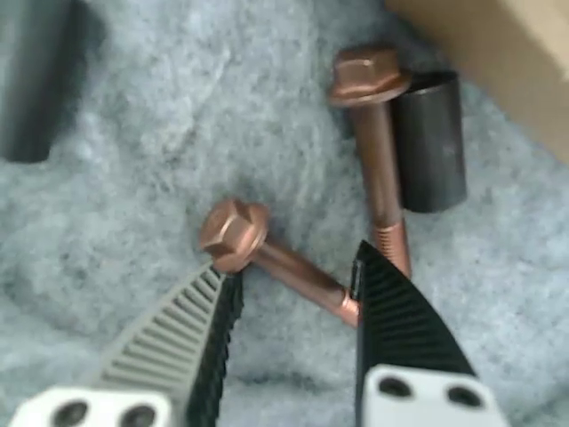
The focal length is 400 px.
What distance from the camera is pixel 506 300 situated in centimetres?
15.0

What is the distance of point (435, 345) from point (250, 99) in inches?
3.01

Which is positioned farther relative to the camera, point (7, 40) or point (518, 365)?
point (518, 365)

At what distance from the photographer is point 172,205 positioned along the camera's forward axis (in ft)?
0.379

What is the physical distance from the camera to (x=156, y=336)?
0.291 feet

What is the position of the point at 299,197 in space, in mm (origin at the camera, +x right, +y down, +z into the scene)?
(5, -6, 121)

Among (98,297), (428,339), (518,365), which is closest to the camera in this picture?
(428,339)

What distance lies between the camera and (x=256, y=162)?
116 millimetres

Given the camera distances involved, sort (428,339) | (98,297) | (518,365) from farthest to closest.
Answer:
(518,365) → (98,297) → (428,339)

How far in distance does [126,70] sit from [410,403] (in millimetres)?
98

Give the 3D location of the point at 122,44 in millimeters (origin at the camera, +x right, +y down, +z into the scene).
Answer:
(-40, -43, 100)

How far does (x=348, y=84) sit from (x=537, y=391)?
15.0cm

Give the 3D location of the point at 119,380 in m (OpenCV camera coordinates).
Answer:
(-0.032, 0.032, 0.079)

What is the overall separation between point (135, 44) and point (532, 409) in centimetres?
19.8

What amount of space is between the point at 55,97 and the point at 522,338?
0.580ft

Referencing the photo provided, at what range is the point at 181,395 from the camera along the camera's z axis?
0.248 feet

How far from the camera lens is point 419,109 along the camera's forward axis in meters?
0.110

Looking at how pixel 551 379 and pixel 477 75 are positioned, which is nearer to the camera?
pixel 477 75

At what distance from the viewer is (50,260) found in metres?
0.115

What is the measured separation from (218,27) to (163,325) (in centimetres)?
7.4

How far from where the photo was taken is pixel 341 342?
0.461 feet

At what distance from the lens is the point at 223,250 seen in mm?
105

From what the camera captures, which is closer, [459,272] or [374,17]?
[374,17]
